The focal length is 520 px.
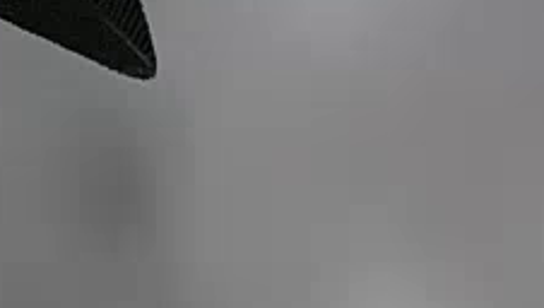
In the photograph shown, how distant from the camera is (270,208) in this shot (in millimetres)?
270

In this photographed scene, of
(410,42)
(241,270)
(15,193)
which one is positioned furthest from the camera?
(410,42)

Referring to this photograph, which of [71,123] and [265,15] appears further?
[265,15]

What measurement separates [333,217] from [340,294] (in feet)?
0.144

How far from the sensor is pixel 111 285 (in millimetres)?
232

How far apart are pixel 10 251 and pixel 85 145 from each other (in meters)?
0.050

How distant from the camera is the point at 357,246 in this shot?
294 mm

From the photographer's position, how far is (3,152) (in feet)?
0.714

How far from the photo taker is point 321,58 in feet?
0.950

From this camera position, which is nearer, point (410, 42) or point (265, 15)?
point (265, 15)

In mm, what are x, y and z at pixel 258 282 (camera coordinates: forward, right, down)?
(264, -6, 65)

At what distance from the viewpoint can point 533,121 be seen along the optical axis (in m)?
0.380

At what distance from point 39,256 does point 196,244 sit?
6.4 cm

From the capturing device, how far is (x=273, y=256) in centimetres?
26.8

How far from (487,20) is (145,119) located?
0.250 metres

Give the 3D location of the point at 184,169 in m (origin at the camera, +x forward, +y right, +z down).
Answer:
(0.250, -0.039, 0.008)

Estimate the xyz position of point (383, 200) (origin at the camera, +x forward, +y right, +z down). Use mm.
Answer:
(305, 67, 28)

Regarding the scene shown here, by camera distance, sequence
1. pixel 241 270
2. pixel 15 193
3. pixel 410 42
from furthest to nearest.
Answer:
pixel 410 42 → pixel 241 270 → pixel 15 193

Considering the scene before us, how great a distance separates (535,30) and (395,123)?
167 millimetres

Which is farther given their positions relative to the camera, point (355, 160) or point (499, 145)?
point (499, 145)

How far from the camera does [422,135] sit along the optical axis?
323mm

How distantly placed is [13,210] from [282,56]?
141mm

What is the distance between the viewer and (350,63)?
299 millimetres
